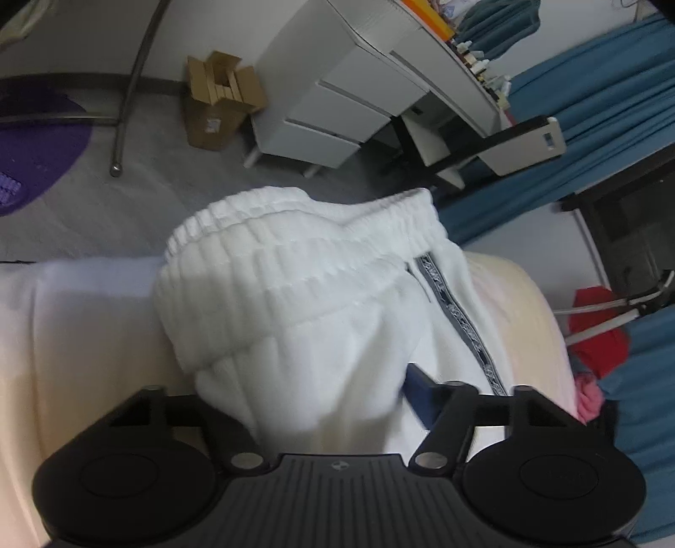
1. does the camera sit more than 800 millimeters from the surface at (448,135)
(Y/N)
Y
2. How far apart are the surface at (448,135) and the surface at (325,152) in real space, point to point? Tell me briefly.
1004 millimeters or so.
3. Can you tell how far the surface at (191,81) is from the camera? Tell me briefly.
I'd estimate 775 millimeters.
4. Which one is more distant from the lens: the surface at (517,213) or the surface at (611,346)? Tell me briefly.
It's the surface at (517,213).
5. Looking at this photo, what's the depth of the surface at (470,115)? Tell me briefly.
Looks like 1123 millimeters.
